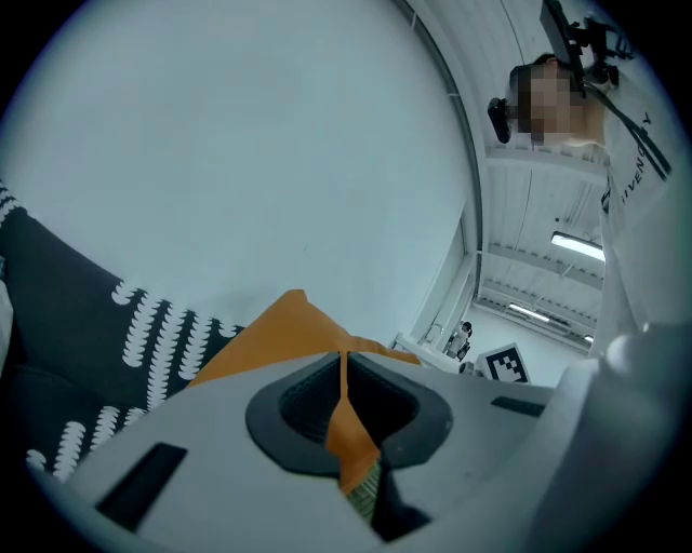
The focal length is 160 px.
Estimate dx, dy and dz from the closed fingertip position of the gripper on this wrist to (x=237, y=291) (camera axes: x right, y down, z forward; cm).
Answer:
(-30.0, -0.8, 28.5)

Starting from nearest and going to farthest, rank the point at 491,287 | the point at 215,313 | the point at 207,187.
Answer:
1. the point at 207,187
2. the point at 215,313
3. the point at 491,287

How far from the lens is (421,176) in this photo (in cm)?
79.0

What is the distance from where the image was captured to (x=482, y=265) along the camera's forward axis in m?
2.834

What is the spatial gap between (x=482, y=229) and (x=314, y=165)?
2.804 meters

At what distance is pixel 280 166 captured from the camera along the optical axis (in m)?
0.376

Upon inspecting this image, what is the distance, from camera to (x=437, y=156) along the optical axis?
0.859 m

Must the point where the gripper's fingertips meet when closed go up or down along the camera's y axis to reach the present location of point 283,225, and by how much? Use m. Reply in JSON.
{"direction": "up", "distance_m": 0.193}

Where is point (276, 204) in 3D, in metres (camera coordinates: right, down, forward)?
(-0.186, -0.190, 0.403)

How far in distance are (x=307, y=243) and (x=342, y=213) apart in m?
0.165

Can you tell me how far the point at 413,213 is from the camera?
0.825 metres

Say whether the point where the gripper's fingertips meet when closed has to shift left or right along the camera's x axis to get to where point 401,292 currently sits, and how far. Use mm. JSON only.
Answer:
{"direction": "right", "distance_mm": 344}

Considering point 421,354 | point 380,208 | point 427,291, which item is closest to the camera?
point 380,208

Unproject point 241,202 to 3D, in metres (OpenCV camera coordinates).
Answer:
(-0.258, -0.180, 0.348)

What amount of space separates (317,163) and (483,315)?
18.943ft

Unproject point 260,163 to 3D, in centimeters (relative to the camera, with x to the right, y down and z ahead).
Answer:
(-21.7, -28.5, 34.2)

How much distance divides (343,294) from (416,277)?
2.116 ft

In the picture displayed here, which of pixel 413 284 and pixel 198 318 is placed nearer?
pixel 198 318

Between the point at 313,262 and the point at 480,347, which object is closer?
the point at 313,262

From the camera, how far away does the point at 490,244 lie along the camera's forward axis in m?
2.398

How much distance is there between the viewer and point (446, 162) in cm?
96.1

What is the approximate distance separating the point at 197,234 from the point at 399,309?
1.054m

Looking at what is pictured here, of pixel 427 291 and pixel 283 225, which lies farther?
pixel 427 291

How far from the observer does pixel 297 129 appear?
363mm

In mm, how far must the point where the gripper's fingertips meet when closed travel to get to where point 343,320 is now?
600

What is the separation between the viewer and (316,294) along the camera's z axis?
566 mm

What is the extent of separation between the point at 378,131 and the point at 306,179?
0.409 m
